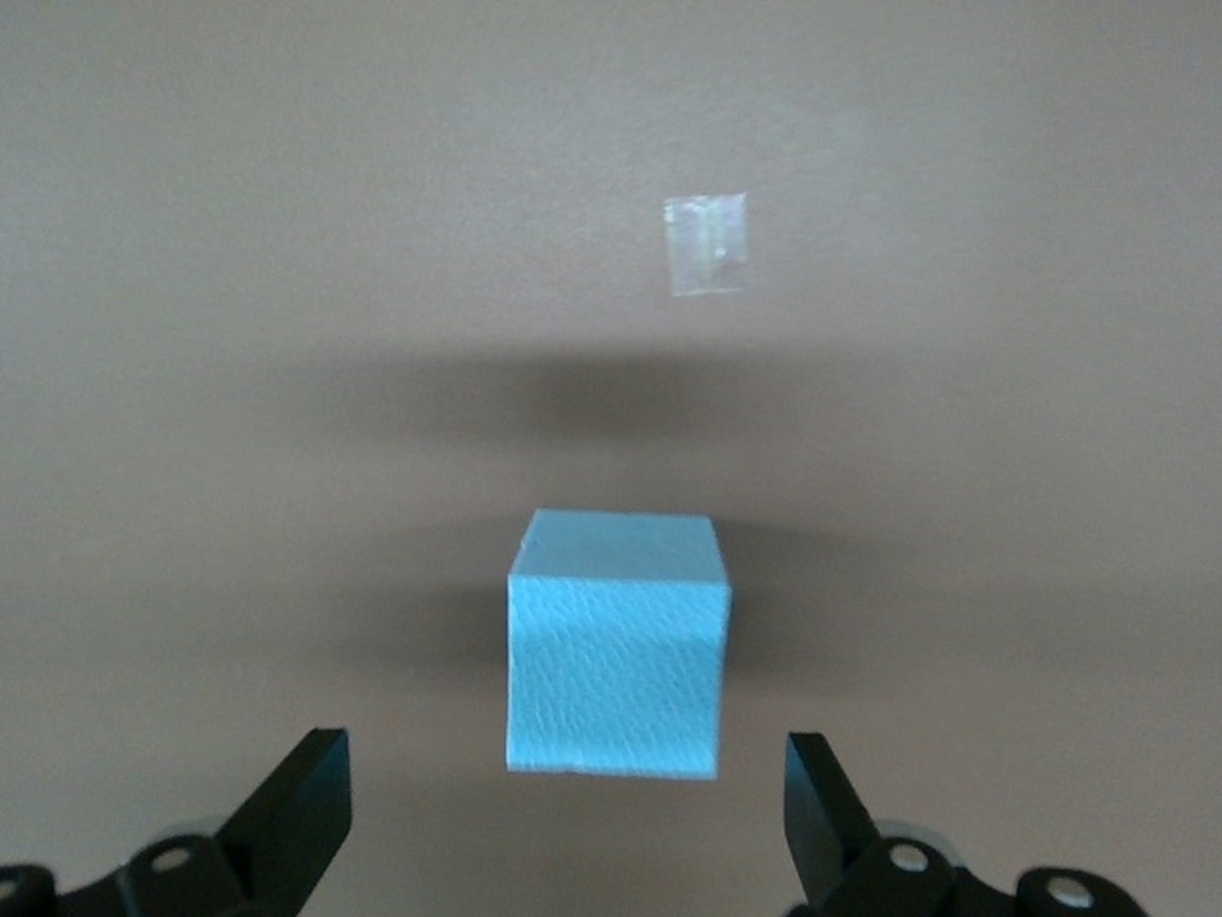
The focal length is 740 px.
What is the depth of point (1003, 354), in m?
0.249
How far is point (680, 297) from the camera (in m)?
0.247
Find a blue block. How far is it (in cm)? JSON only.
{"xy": [617, 593], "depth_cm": 21.0}
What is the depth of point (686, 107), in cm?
23.2
